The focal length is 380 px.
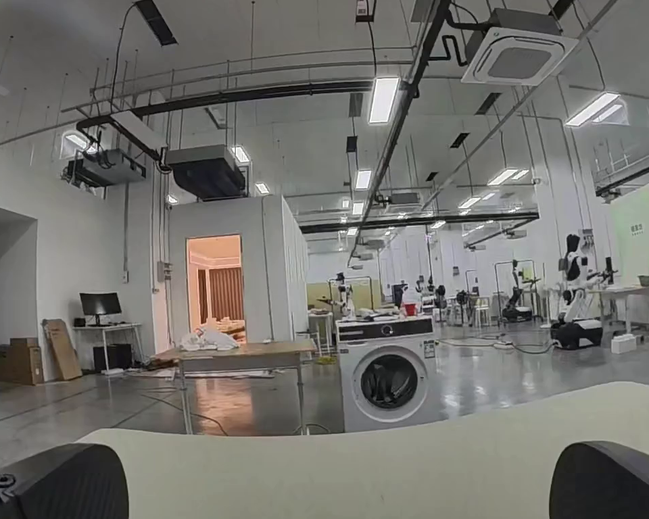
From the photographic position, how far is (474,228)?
8.938m

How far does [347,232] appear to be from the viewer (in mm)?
9310

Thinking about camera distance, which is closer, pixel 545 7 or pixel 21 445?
pixel 21 445

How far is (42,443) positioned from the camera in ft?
7.251

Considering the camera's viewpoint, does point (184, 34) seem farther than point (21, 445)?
Yes

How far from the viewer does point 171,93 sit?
6504mm

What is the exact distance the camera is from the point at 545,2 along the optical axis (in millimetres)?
4606

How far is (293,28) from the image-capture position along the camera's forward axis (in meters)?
5.537

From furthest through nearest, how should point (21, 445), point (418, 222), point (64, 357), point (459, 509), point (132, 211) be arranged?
1. point (418, 222)
2. point (132, 211)
3. point (64, 357)
4. point (21, 445)
5. point (459, 509)

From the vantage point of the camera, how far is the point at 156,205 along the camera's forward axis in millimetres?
6829

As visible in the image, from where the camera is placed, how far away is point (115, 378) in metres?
5.094

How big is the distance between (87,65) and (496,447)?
772.5cm

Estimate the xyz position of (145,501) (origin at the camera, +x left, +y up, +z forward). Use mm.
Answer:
(403, -538, 690)

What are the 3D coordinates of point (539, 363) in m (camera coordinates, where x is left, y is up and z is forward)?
(-2.566, -1.260, 4.036)

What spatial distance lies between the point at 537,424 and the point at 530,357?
422.3cm

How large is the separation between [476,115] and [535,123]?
2114 millimetres

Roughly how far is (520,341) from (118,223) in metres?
7.425

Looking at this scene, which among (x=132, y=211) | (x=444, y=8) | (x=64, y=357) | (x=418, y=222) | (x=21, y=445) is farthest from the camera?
(x=418, y=222)

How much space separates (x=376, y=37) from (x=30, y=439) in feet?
23.386

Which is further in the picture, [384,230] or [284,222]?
[384,230]

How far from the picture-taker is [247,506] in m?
0.698

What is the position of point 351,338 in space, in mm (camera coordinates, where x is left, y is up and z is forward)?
(-158, -470, 2262)

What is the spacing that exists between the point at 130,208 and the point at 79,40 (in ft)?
10.519
